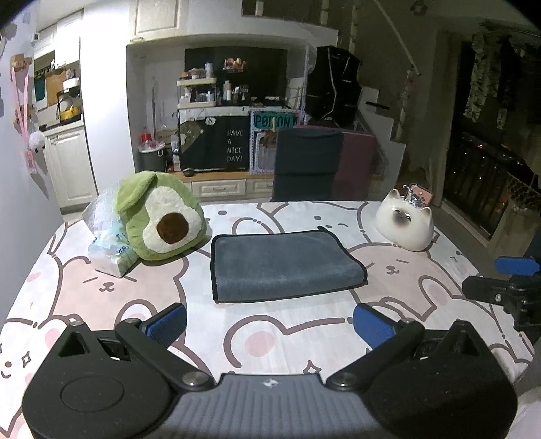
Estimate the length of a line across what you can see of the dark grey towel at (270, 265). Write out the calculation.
Actual size ≈ 29.4 cm
Endpoints: (211, 270), (354, 258)
Size in the image = √((354 - 211)² + (270 - 258)²) = 144 px
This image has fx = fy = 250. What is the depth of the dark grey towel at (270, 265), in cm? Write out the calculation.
Distance from the camera = focal length · actual size / size in the image = 250 · 29.4 / 144 = 51.0 cm
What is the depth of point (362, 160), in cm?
200.1
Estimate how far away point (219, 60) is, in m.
1.809
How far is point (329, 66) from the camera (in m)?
1.609
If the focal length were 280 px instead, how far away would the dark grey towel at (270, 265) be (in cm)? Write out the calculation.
Distance from the camera = focal length · actual size / size in the image = 280 · 29.4 / 144 = 57.2 cm
